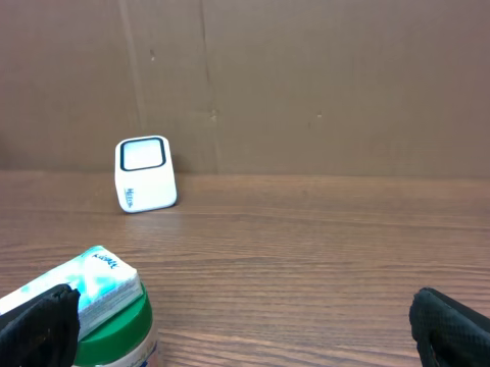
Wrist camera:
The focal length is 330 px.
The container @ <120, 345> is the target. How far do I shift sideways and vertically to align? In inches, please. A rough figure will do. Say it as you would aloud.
left four inches, down five inches
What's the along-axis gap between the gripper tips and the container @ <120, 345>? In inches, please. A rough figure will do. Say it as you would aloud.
three inches
